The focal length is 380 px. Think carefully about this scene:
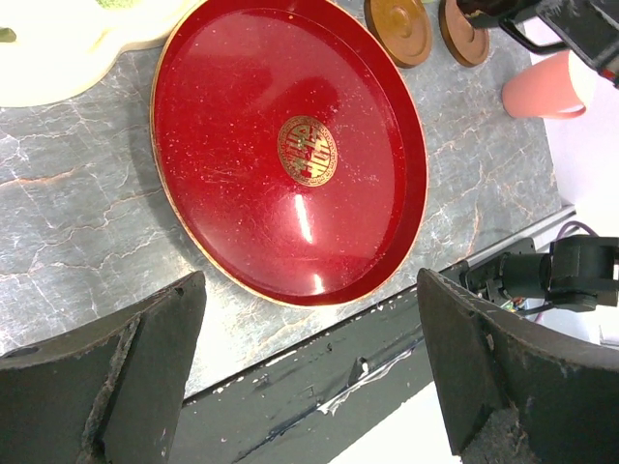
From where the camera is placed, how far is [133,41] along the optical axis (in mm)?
276

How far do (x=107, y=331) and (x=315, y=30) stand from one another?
38.4 centimetres

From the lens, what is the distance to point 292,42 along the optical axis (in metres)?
0.37

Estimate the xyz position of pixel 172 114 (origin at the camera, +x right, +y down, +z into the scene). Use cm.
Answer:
(-11.3, -9.4, 29.8)

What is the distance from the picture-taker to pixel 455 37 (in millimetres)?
531

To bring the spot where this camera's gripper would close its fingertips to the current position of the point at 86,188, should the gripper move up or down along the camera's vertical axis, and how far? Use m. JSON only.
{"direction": "up", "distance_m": 0.051}

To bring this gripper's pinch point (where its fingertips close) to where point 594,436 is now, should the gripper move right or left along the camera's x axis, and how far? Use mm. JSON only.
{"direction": "right", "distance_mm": 46}

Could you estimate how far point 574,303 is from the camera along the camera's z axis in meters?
0.44

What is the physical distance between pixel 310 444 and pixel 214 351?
13.1 cm

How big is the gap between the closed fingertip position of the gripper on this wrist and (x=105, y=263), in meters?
0.19

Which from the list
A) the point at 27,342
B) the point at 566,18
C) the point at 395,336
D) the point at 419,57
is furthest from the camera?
the point at 419,57

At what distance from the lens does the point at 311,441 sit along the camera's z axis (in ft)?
1.13

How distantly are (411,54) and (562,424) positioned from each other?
0.49 metres

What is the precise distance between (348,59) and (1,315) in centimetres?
38.0

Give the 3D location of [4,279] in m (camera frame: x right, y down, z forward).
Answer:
(-0.194, 0.029, 0.234)

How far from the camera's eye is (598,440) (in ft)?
0.20

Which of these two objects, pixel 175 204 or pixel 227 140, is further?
pixel 227 140

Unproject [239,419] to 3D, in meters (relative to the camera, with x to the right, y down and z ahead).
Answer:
(-0.063, 0.153, 0.311)

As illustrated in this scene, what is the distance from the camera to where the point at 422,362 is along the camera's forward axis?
0.44 meters

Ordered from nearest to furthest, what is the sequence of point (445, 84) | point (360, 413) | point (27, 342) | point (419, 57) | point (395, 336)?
point (27, 342) → point (360, 413) → point (395, 336) → point (419, 57) → point (445, 84)

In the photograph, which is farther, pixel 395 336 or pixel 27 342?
pixel 395 336

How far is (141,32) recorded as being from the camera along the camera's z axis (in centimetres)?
27.8

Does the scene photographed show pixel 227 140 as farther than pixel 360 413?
No

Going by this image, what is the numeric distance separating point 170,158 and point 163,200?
3.4cm

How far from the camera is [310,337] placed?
362mm

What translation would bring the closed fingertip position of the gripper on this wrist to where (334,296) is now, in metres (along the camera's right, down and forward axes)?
(0.020, 0.041, 0.214)

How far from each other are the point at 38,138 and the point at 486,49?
593 millimetres
